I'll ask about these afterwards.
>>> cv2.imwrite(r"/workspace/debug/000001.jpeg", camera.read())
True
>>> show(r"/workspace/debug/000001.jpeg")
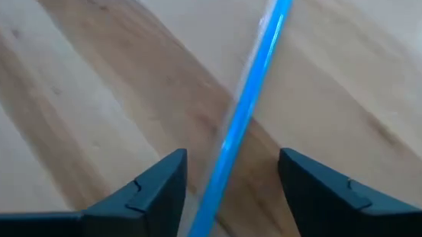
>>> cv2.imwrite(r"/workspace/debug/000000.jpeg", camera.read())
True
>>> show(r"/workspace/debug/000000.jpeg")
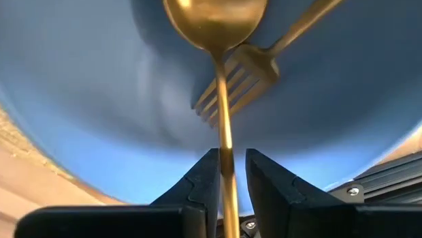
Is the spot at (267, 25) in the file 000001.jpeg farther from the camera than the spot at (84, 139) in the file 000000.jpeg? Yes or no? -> yes
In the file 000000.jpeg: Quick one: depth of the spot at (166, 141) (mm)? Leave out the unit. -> 127
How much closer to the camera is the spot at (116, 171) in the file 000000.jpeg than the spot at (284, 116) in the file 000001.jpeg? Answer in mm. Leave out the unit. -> 22
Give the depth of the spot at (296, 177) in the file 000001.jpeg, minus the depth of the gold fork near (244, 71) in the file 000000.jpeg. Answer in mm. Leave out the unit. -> -29
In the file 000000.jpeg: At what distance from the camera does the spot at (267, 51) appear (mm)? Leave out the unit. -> 112
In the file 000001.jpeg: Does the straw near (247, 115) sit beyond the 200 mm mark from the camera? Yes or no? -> no
